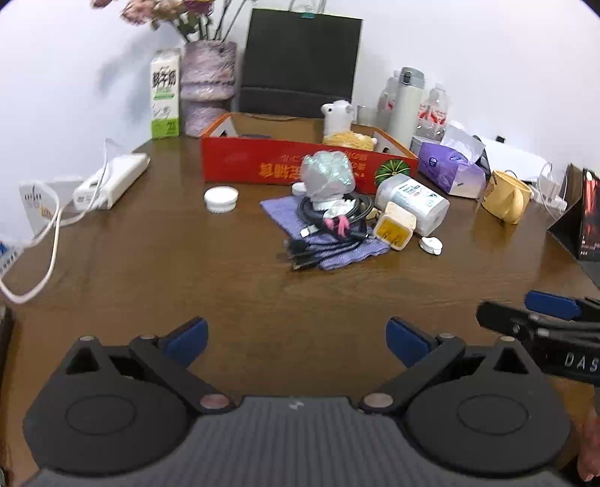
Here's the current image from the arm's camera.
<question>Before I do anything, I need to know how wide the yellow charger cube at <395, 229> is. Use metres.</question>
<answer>0.041</answer>
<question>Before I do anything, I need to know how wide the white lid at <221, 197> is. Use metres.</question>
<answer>0.041</answer>
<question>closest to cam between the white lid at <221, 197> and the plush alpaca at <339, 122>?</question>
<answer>white lid</answer>
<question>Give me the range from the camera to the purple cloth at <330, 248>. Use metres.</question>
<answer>0.270</answer>
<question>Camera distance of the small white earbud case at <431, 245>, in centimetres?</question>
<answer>30.0</answer>
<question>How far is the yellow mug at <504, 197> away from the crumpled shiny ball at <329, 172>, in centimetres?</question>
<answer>36.3</answer>
